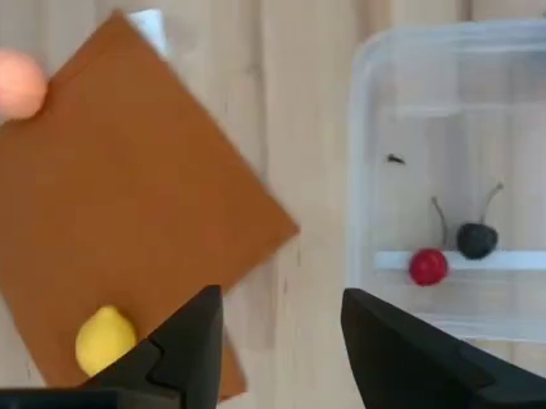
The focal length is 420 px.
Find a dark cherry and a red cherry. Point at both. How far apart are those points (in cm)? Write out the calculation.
Dark cherry: at (476, 240), depth ~ 26.4 cm
Red cherry: at (426, 266), depth ~ 27.1 cm
Difference across the image ~ 3.4 cm
Depth difference = 27.1 - 26.4 = 0.7 cm
Total distance = sqrt(difference across the image**2 + depth difference**2) = sqrt(3.4**2 + 0.7**2) = 3.5 cm
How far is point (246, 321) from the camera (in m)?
0.315
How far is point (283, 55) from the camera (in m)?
0.312
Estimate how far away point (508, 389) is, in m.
0.058
